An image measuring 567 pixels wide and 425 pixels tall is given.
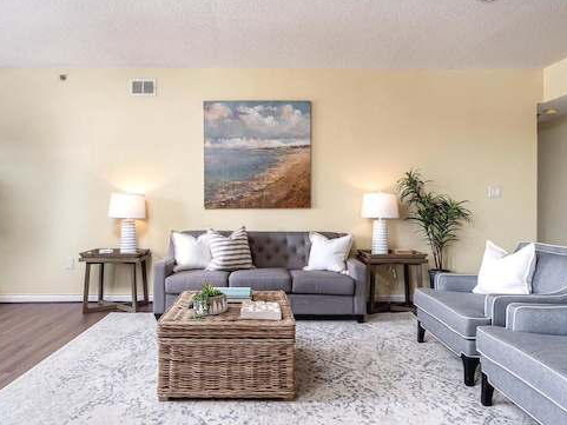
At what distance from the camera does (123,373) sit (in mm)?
2250

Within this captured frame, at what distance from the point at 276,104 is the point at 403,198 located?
1921 millimetres

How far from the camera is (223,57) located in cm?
370

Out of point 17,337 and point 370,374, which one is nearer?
point 370,374

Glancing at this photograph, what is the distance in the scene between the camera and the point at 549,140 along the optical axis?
529cm

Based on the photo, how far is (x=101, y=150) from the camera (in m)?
3.95

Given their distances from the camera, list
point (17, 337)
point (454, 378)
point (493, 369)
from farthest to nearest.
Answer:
1. point (17, 337)
2. point (454, 378)
3. point (493, 369)

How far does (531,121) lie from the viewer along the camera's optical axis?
432 cm

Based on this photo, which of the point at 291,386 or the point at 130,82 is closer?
the point at 291,386

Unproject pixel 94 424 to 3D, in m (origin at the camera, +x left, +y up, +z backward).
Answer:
(0.99, -1.11, -1.72)

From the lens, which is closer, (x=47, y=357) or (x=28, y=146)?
(x=47, y=357)

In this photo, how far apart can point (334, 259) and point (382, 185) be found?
1238 millimetres

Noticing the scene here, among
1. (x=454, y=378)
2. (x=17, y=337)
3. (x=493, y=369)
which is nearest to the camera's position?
(x=493, y=369)

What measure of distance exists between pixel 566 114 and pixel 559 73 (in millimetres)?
1159

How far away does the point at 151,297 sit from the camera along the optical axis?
13.2 ft

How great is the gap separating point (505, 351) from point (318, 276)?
1715 mm

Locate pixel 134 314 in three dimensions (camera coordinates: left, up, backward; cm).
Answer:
(158, -108, -350)

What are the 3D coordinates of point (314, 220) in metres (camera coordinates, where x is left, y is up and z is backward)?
(-0.36, -0.10, -4.17)

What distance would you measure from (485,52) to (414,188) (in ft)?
5.26

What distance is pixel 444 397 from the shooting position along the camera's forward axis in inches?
83.9

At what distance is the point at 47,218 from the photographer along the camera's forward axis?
388cm

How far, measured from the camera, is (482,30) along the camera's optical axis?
3.27 metres

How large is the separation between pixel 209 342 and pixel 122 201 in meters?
2.32
